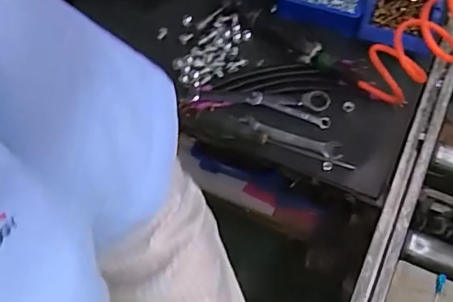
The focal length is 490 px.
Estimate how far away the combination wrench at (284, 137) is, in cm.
71.2
